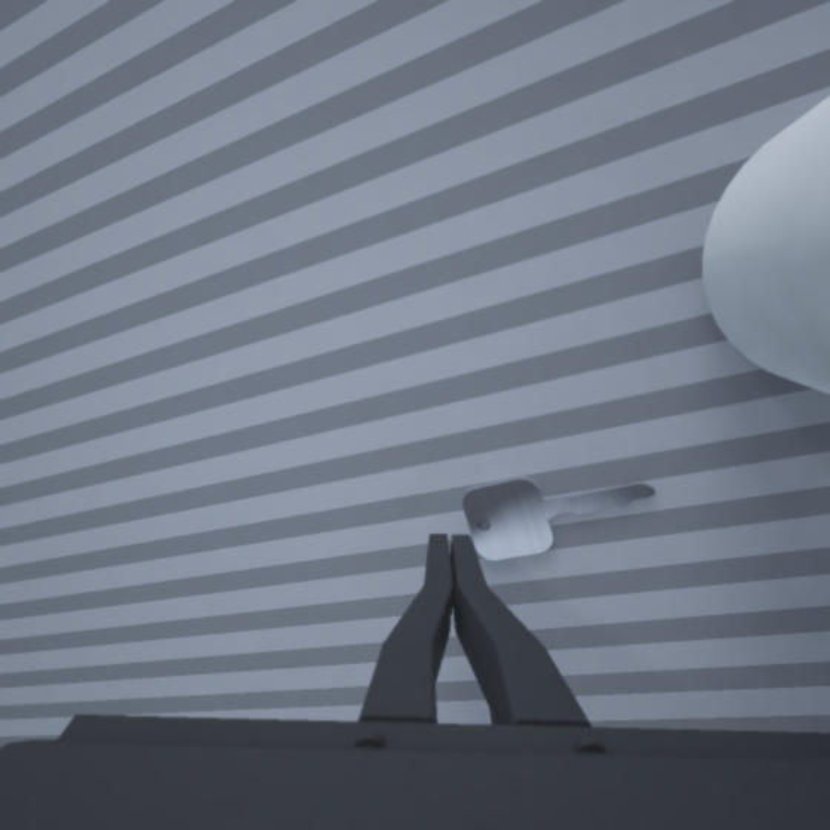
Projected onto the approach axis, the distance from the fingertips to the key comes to 0.3 in.
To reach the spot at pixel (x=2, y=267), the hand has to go left.
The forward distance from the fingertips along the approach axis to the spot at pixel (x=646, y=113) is 0.6 in.
